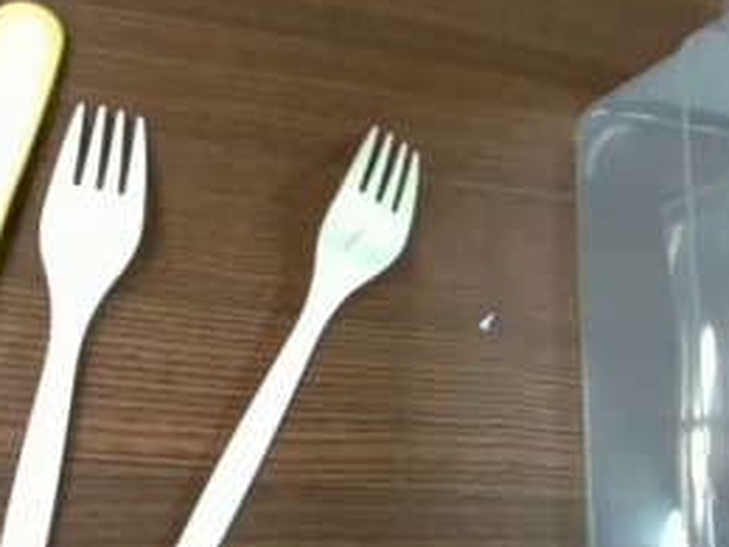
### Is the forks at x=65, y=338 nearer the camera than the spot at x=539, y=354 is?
Yep.

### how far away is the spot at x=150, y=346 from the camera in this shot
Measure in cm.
27.0 cm.

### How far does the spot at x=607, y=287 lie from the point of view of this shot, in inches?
13.1 in.

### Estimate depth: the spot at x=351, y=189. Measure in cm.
28.9 cm.

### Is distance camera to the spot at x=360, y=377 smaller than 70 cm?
Yep.

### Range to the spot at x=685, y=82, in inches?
11.0 in.

